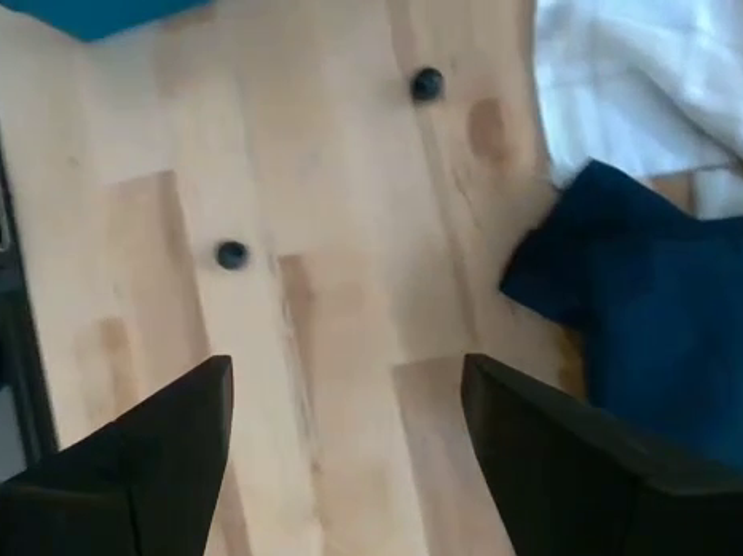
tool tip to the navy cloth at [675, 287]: 15.2 centimetres.
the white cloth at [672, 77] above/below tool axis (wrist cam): Up: 6.3 centimetres.
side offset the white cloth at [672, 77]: Right: 14.8 centimetres.
